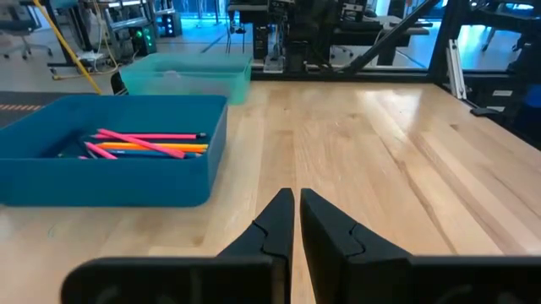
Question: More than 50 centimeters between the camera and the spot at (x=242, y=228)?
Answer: No

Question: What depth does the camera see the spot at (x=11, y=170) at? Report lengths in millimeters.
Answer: Around 273 millimeters.

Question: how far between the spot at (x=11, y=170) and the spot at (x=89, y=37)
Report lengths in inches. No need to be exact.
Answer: Looks like 198 inches.

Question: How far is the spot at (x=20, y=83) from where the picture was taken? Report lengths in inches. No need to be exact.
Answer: Around 132 inches.

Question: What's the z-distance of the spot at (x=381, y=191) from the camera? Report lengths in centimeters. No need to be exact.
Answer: Roughly 33 centimeters.

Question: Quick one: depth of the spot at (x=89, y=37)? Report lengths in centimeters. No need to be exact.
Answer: It's about 418 centimeters away.

